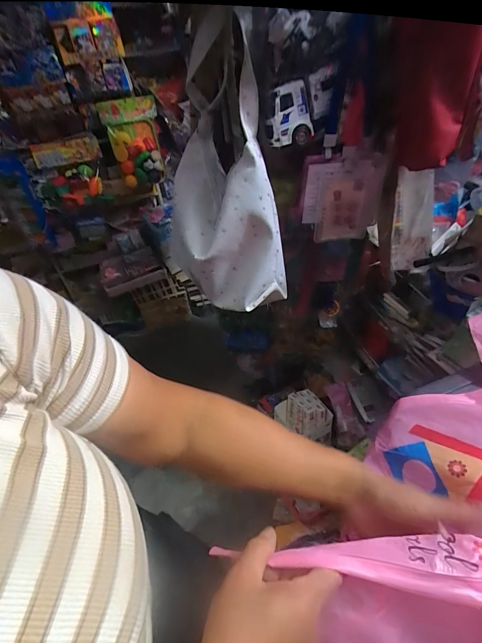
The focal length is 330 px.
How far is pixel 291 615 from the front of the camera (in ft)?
0.760

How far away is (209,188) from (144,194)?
925 mm

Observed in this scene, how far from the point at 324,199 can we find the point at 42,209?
120.0cm

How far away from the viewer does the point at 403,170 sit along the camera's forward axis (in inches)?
26.81

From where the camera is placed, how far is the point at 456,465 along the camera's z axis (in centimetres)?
38.1

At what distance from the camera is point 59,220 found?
132.9 cm

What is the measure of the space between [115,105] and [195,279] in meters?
0.925

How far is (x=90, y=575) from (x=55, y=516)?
0.034m

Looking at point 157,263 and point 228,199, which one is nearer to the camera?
point 228,199

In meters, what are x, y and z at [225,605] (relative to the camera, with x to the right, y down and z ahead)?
(-0.011, 0.204, 0.235)

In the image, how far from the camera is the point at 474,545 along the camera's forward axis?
25.7 centimetres

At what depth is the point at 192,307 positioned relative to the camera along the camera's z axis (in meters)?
1.763

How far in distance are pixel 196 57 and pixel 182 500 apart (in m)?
1.224

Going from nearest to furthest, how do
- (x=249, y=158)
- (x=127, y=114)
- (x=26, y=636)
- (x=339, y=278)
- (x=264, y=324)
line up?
(x=26, y=636)
(x=249, y=158)
(x=339, y=278)
(x=264, y=324)
(x=127, y=114)

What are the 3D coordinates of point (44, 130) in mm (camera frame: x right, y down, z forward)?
(-702, -684, 1167)

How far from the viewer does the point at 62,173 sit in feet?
4.103

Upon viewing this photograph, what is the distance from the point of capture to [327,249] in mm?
696

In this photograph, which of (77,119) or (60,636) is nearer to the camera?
(60,636)

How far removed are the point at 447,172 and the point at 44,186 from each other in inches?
60.85

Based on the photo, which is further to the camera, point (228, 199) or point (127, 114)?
point (127, 114)

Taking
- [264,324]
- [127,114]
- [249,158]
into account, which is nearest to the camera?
[249,158]

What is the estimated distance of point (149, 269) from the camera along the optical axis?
5.037 ft

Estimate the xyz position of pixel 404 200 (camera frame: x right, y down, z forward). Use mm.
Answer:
(372, -276, 741)
